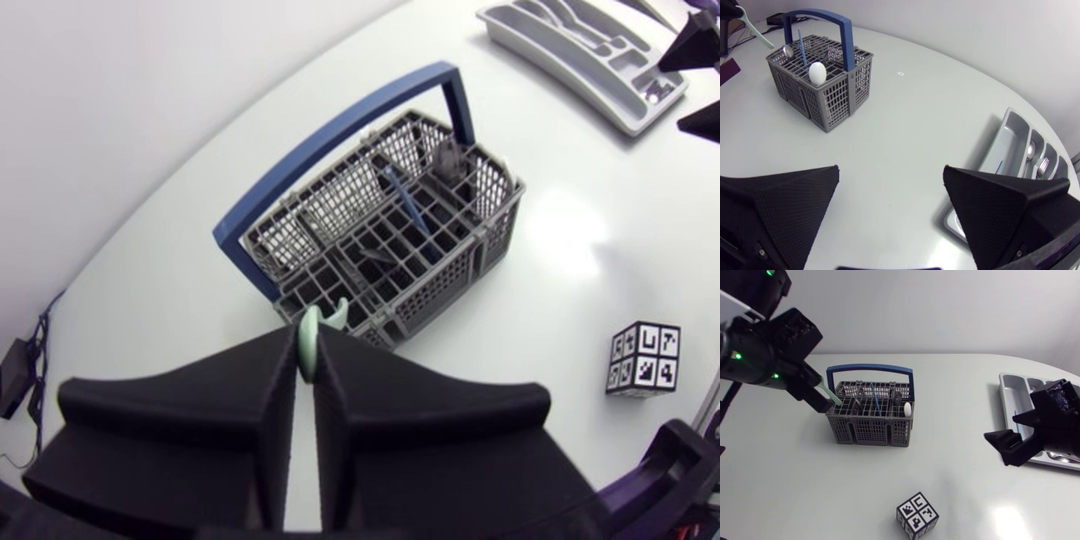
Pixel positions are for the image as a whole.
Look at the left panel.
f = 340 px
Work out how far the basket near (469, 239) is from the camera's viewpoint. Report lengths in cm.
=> That's 25 cm.
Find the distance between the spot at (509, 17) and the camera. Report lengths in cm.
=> I'd estimate 47 cm.
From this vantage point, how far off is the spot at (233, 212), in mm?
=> It's about 196 mm away.
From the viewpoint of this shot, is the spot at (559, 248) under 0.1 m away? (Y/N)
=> N
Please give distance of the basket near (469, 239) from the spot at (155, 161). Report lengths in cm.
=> I'd say 61 cm.
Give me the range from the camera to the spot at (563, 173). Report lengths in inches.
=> Depth: 15 in.
